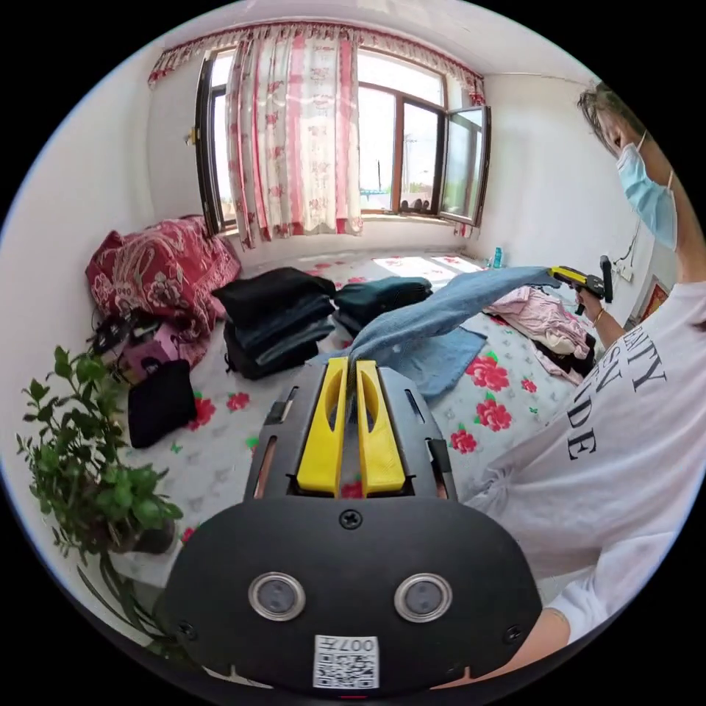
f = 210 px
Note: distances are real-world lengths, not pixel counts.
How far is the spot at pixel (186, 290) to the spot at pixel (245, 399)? About 0.660 meters.
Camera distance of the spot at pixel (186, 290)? About 0.803 meters.
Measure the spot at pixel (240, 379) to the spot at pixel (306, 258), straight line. About 1.768 meters.
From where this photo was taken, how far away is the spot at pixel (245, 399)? About 0.739 meters.
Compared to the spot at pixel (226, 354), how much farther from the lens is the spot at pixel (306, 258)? About 1.192 meters.
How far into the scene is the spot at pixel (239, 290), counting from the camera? About 0.695 meters.
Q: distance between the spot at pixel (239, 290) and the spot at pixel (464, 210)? About 3.037 meters.
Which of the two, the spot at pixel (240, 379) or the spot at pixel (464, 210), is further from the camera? The spot at pixel (464, 210).
